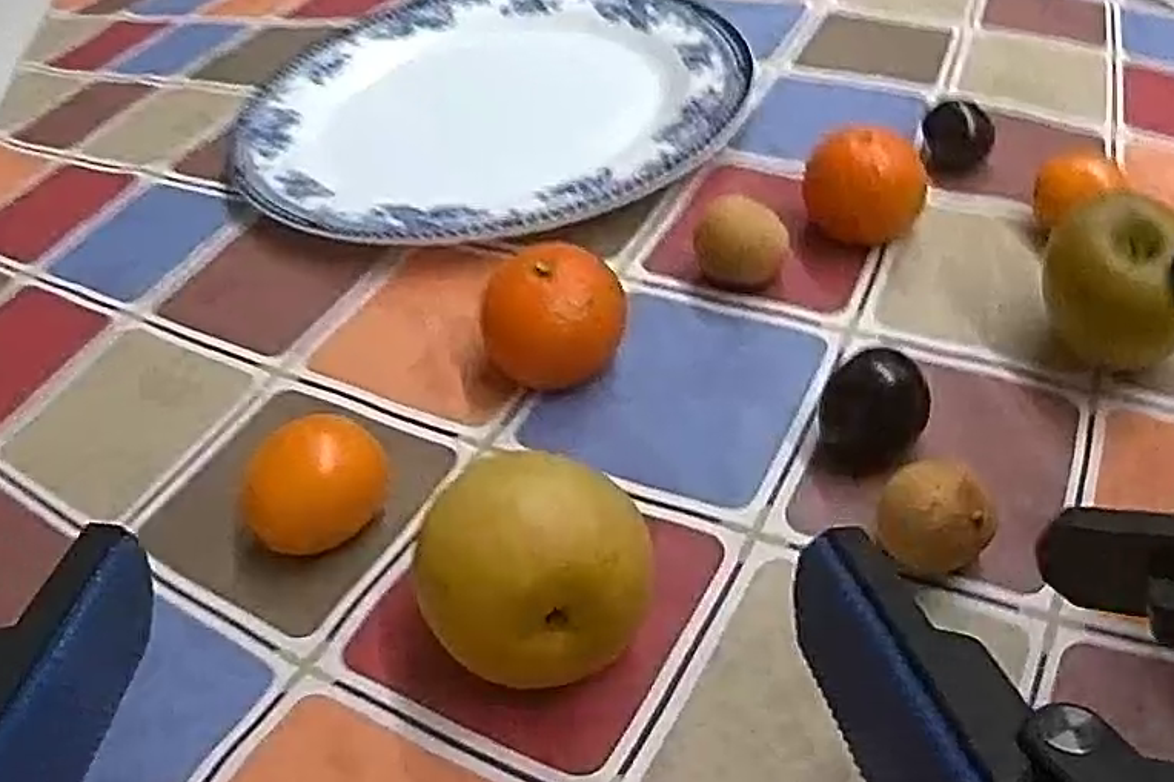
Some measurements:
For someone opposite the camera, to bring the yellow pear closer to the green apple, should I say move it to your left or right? Left.
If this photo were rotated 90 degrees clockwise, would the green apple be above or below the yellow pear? Below.
